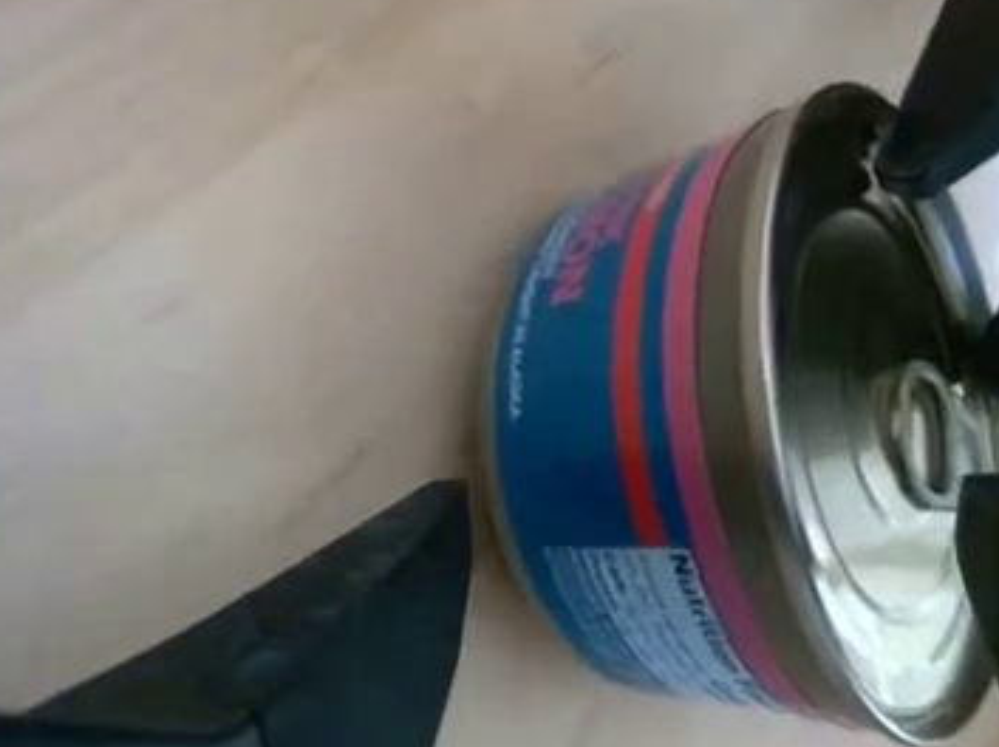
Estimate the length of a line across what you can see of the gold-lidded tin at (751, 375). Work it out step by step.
True size ≈ 7.5 cm
Edges: (722, 697), (776, 113)
Apparent size = √((776 - 722)² + (697 - 113)²) = 586 px
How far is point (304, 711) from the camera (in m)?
0.065
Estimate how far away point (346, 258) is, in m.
0.120
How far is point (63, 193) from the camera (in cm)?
9.6
